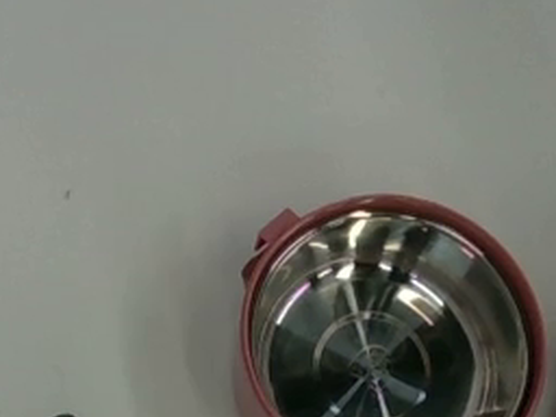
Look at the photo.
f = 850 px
Q1. Which of these two is further from the camera: point <194, 77>, point <465, 276>? Answer in a sentence.
A1. The farther one is point <194, 77>.

Q2. What's the distance to point <222, 246> from the camera position (millimeters)? Answer in a sentence.
A2. It's about 466 mm away.

Q3. What's the z-distance of point <222, 192> from the camera (millimeters)? Tell me briefly.
A3. 482 mm.

Q4. point <146, 302> or point <494, 109> nearer to camera
Tell me briefly.
A4. Should be point <146, 302>.

